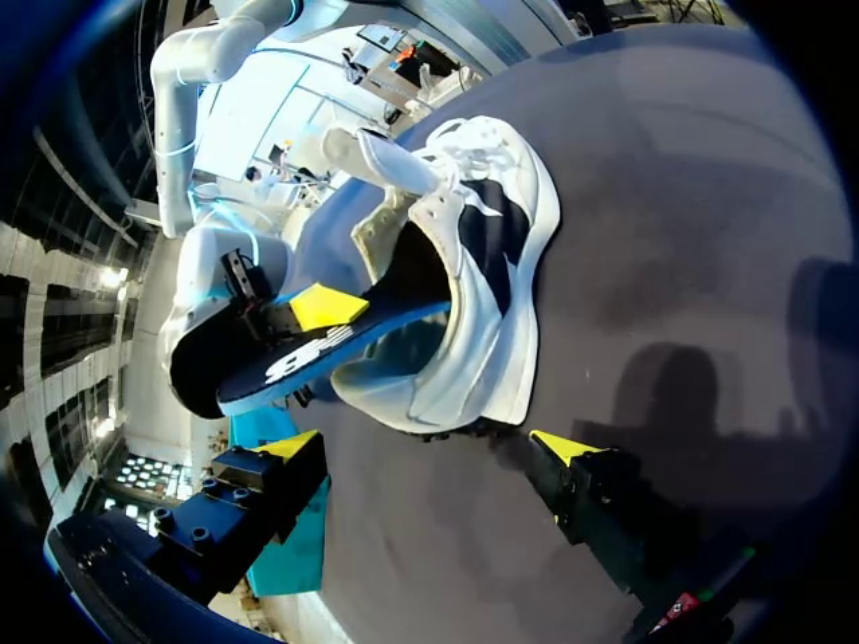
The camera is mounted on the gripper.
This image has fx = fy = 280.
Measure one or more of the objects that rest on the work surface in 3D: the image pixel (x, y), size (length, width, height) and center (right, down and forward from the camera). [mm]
- white sneaker: [483, 199], [242, 86, 138], [17, -57, 180] mm

